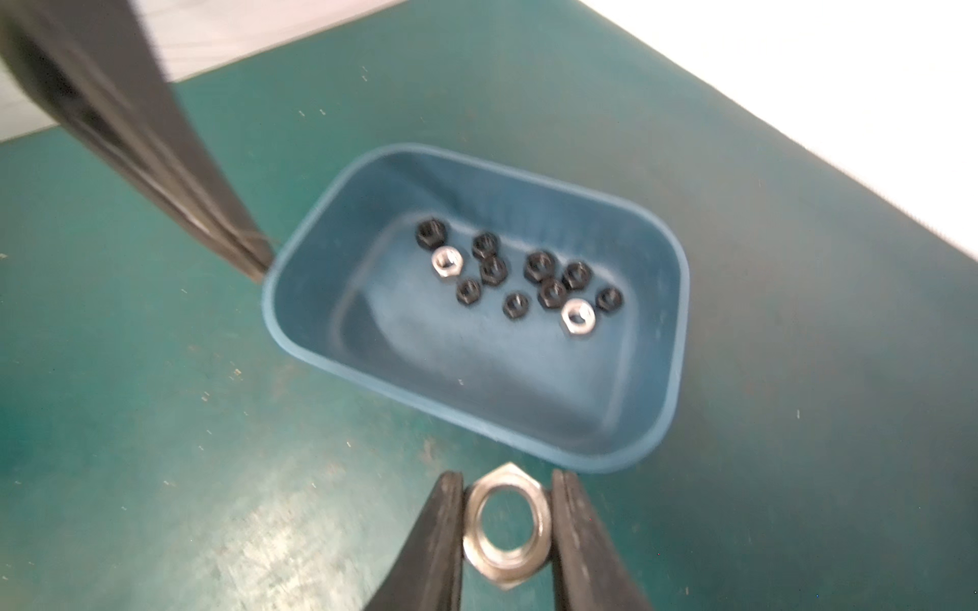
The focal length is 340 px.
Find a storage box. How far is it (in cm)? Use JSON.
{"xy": [528, 204], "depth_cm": 27.9}
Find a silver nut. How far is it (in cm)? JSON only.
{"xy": [503, 568], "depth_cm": 7.8}
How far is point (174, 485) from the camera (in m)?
0.218
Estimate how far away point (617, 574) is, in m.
0.061
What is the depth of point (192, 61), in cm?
40.7
